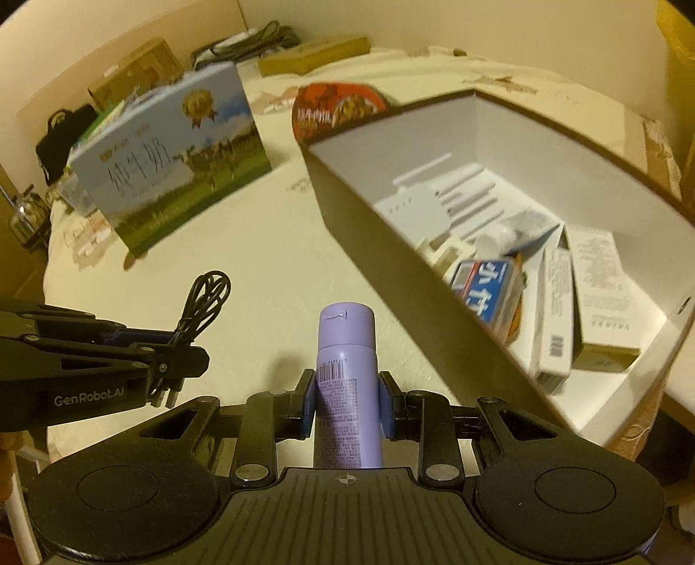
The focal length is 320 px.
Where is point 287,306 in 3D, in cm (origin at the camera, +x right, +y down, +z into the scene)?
(-6.0, 0.5, 32.8)

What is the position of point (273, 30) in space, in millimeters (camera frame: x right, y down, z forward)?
(-349, -1295, 1128)

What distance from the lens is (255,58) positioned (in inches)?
42.03

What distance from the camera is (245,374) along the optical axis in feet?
0.946

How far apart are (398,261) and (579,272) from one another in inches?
6.92

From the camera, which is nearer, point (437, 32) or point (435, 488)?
point (435, 488)

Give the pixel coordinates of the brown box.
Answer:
[391,270]

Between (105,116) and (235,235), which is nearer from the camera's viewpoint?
(235,235)

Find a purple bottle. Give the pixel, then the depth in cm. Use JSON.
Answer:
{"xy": [346, 373], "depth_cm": 12.6}

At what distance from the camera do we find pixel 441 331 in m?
0.197

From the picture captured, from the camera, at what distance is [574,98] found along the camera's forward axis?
0.545 metres

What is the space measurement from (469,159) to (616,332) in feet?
1.030

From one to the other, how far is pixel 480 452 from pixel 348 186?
0.651ft

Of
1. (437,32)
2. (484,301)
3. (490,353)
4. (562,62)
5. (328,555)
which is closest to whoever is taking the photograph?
(328,555)

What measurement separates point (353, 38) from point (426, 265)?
1.292 metres

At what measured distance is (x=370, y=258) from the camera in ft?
0.892

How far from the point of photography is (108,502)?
0.126 ft

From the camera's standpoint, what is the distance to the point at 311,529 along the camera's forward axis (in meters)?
0.043

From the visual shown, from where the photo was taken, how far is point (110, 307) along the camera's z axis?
1.290 feet
